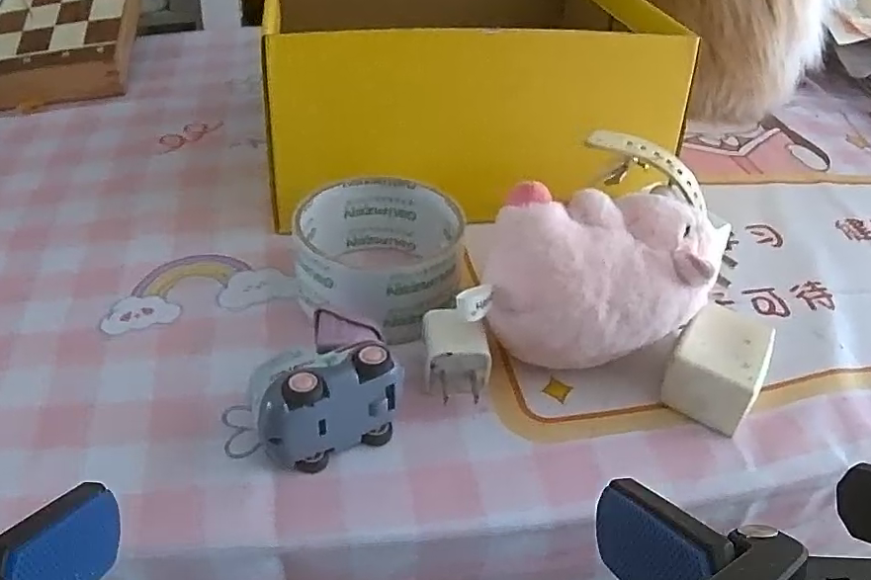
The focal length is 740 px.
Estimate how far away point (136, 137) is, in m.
0.523
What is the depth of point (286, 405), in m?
0.267
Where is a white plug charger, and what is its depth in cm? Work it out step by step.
Position in the image: (457, 365)
Edges: (455, 306), (458, 384)
Size in pixels = sqrt((458 - 455)**2 + (384 - 306)**2) = 78 px
Physical size ~ 3.5 cm
Distance from the camera = focal length * physical size / size in pixels = 740 * 3.5 / 78 = 33.2 cm
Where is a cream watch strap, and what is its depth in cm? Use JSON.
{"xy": [644, 155], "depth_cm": 31.9}
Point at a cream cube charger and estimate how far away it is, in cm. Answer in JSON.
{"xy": [719, 370], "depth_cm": 29.0}
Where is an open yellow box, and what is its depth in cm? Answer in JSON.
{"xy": [478, 91], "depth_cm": 37.3}
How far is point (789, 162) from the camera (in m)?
0.505
